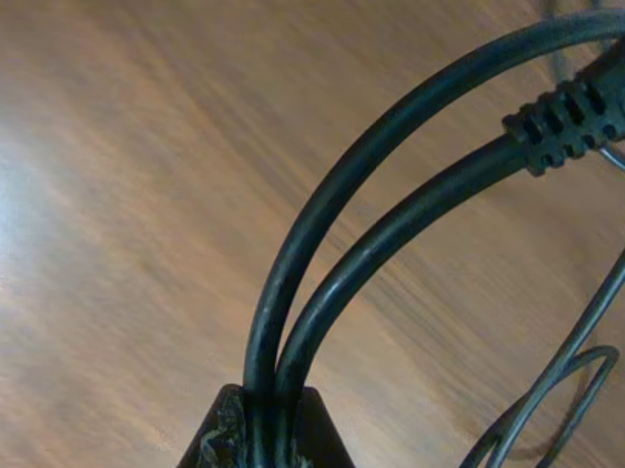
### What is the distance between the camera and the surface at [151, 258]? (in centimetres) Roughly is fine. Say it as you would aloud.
thirty-two centimetres

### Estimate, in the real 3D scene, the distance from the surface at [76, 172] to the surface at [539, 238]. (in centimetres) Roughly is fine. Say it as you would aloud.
thirty centimetres

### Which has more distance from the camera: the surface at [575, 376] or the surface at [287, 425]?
the surface at [575, 376]

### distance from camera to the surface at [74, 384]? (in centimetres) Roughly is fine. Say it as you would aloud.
thirty-two centimetres

